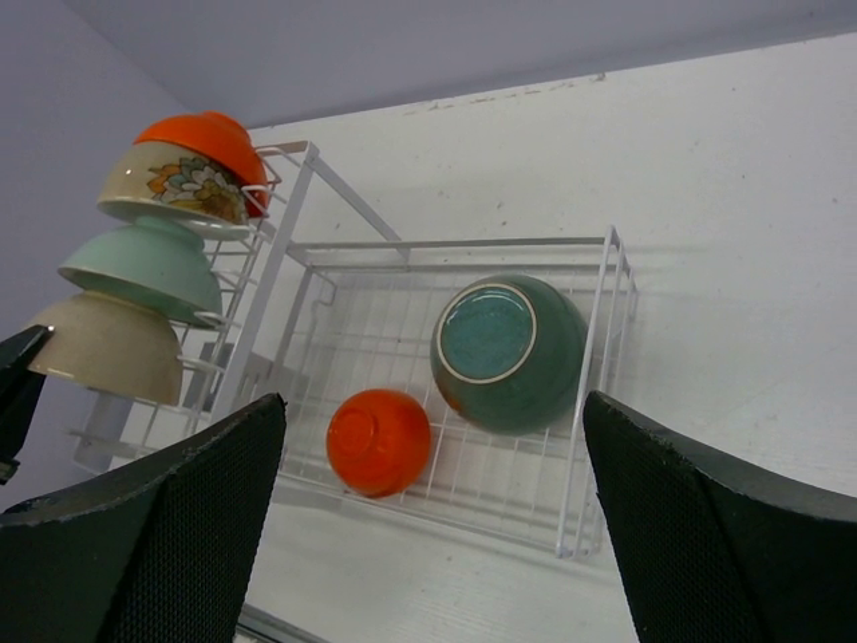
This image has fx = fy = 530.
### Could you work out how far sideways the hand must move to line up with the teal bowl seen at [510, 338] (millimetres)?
right by 62

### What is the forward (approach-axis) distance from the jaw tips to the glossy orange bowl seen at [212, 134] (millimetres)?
306

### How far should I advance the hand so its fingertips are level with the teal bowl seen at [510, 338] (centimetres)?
19.8

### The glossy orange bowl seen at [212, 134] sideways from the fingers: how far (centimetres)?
left by 18.1

